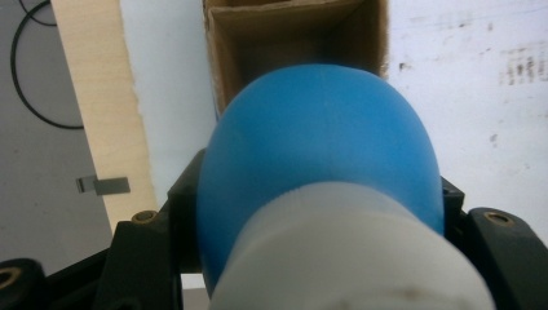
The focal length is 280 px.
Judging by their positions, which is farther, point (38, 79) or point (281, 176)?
point (38, 79)

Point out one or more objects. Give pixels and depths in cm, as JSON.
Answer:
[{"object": "bottle", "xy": [317, 147], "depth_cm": 8.0}]

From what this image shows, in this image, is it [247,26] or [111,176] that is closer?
[247,26]

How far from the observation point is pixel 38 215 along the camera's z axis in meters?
1.060

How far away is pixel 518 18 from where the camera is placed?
30.6cm

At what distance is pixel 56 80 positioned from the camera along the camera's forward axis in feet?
3.125

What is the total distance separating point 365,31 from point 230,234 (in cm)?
15.8

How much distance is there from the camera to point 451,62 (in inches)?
12.40

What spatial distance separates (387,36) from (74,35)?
349 millimetres

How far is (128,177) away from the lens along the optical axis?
0.362m

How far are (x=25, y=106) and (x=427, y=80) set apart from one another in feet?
4.044

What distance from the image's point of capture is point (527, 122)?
12.99 inches

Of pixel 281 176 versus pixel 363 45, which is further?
pixel 363 45

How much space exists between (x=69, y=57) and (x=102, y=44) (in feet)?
0.149

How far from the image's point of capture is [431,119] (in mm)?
329

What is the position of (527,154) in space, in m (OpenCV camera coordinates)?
(0.308, -0.001, 0.338)

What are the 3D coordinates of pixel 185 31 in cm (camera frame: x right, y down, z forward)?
(-9.9, -13.8, 31.2)

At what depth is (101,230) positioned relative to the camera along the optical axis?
107.5 cm
